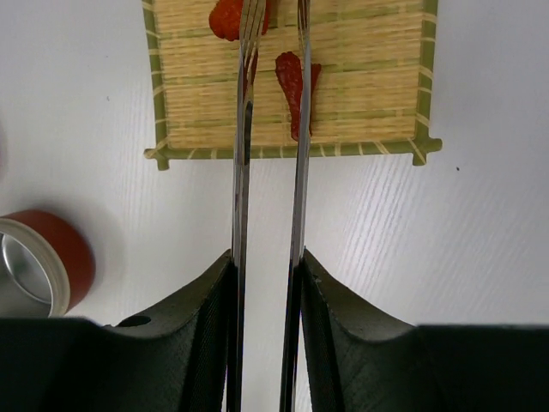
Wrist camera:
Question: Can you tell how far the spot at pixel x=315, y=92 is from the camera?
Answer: Approx. 252 millimetres

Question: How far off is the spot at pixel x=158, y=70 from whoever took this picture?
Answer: Approx. 266 millimetres

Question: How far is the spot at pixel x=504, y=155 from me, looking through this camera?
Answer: Approx. 243 millimetres

